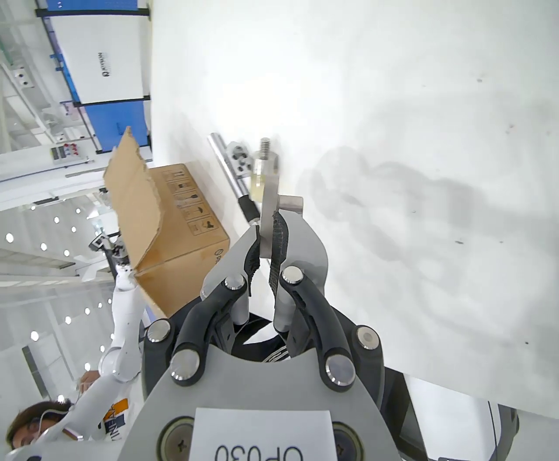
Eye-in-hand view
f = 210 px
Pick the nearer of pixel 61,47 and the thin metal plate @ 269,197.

thin metal plate @ 269,197

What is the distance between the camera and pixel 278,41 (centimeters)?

15.2

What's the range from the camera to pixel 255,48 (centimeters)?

17.5

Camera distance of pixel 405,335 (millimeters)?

143

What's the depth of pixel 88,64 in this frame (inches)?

95.7

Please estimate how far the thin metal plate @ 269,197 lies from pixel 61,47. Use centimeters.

359.0

